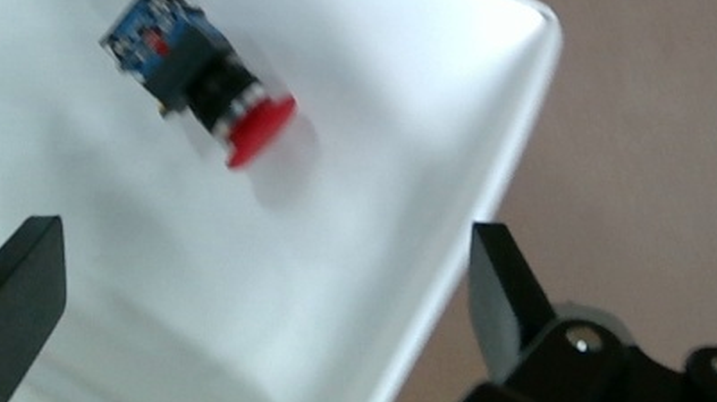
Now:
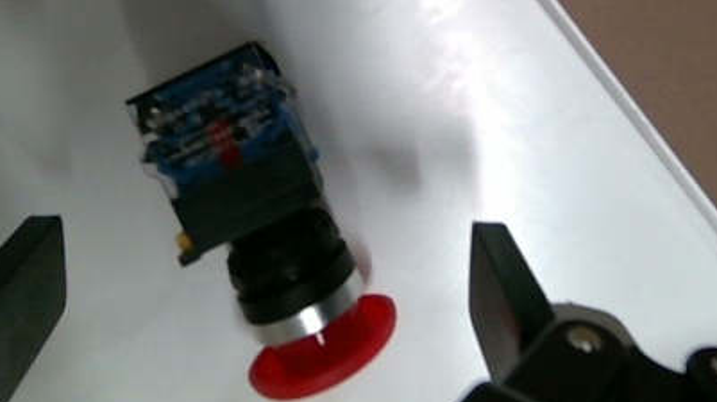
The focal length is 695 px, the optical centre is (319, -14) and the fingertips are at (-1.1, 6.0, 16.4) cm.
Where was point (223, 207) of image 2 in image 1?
[169, 75]
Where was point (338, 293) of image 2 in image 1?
[246, 90]
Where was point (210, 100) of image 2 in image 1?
[141, 25]
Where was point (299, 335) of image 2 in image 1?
[234, 118]
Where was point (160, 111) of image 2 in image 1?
[119, 42]
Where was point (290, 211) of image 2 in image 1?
[204, 61]
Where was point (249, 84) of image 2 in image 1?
[157, 8]
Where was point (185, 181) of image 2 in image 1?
[145, 72]
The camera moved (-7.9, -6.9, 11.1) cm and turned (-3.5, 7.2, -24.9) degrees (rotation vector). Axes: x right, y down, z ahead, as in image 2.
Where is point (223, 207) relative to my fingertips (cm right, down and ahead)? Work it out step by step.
Same point in image 1: (169, 75)
Lens distortion: small
Without the rotation = (169, 75) rotated by (3.5, -7.2, 24.9) degrees = (62, -57)
Shift in y = -57 - 207 = -264 px
Pixels from centre = -57 - (-14) = -43 px
Depth = (focal length * move down - pixels from centre * move ahead) / shift = (695 * (-6.9) - (-43) * 11.1) / (-264) = (-4795.5 - (-477.3)) / (-264) = -4318.2 / (-264) = 16.4 cm
Right of the camera = (x - centre x) * depth / focal length = (223 - 319) * 16.4 / 695 = -2.3 cm
Down from the camera = (y - centre y) * depth / focal length = (207 - (-14)) * 16.4 / 695 = 5.2 cm
From the fingertips = (right, down, depth) - fingertips = (-2.3, 5.2, 16.4) - (-1.1, 6.0, 16.4) = (-1.2, -0.8, 0.0) cm
Is that point where the fingertips would close? yes
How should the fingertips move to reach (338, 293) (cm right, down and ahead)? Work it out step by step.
Same point in image 1: (246, 90)
Lens distortion: small
Without the rotation = (246, 90) rotated by (3.5, -7.2, 24.9) degrees = (130, -10)
Shift in y = -10 - 293 = -303 px
Pixels from centre = -10 - (-14) = 4 px
Depth = (focal length * move down - pixels from centre * move ahead) / shift = (695 * (-6.9) - 4 * 11.1) / (-303) = (-4795.5 - 44.4) / (-303) = -4839.9 / (-303) = 16.0 cm
Right of the camera = (x - centre x) * depth / focal length = (338 - 319) * 16.0 / 695 = 0.4 cm
Down from the camera = (y - centre y) * depth / focal length = (293 - (-14)) * 16.0 / 695 = 7.1 cm
From the fingertips = (right, down, depth) - fingertips = (0.4, 7.1, 16.0) - (-1.1, 6.0, 16.4) = (1.5, 1.1, -0.4) cm
Is that point where the fingertips would close? maybe
